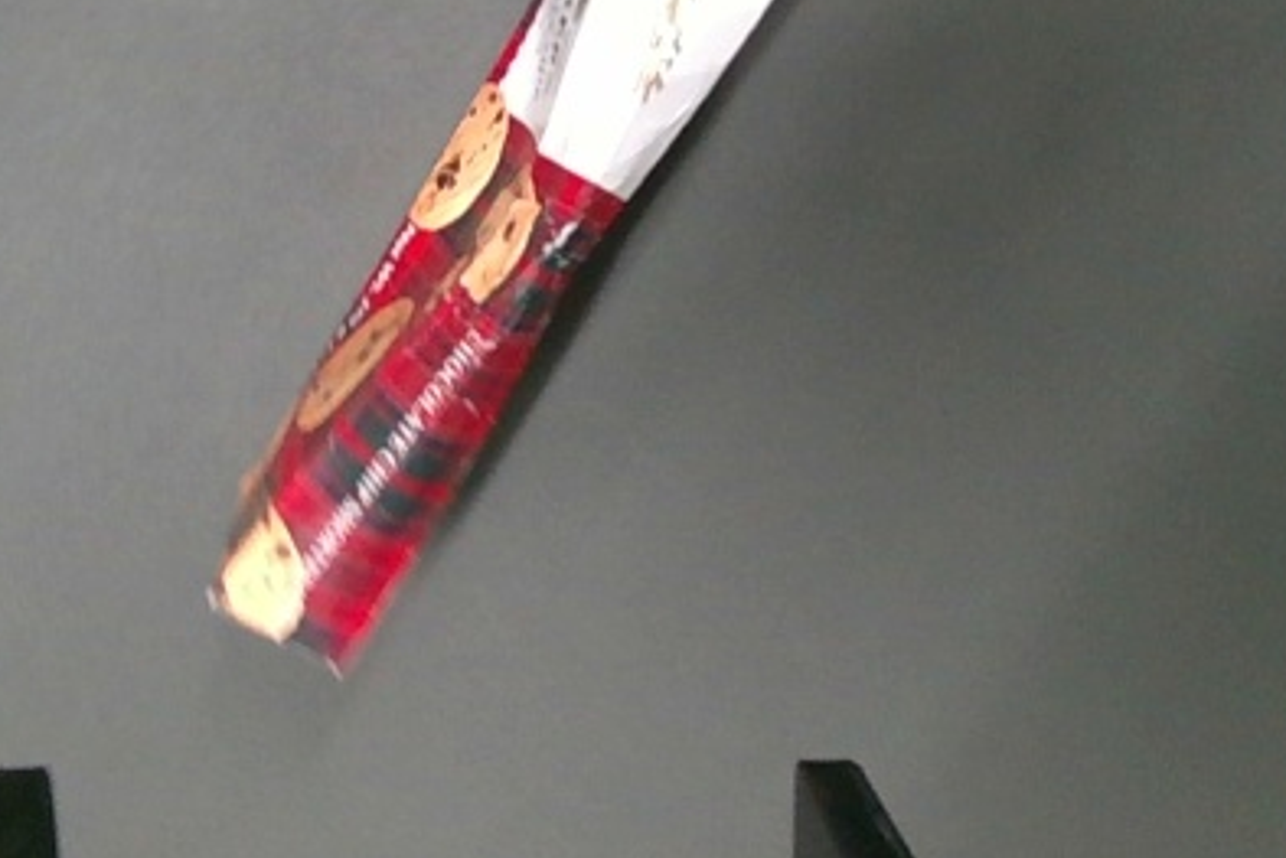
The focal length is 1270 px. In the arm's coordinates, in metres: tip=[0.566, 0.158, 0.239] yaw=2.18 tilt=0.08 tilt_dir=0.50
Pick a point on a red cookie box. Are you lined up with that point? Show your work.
Red cookie box: pixel (517, 229)
Where the gripper would land: (459, 432)
Error right in the image ≈ 0.014 m
Error up in the image ≈ 0.049 m
Image right, in the arm's axes = (cos(yaw), sin(yaw)) = (cos(2.18), sin(2.18)) = (-0.572, 0.820)
Image up, in the arm's axes = (-sin(yaw), cos(yaw)) = (-0.820, -0.572)
Move = error right × image right + error up × image up = 0.014 × (-0.572, 0.820) + 0.049 × (-0.820, -0.572) = (-0.048, -0.017) m
New position = tip + move = (0.566, 0.158) + (-0.048, -0.017) = (0.518, 0.141) m
Distance to move = √((-0.048)² + (-0.017)²) = 0.051 m
Lined up (within 0.02 m)? 0.051 ≥ 0.02, so no
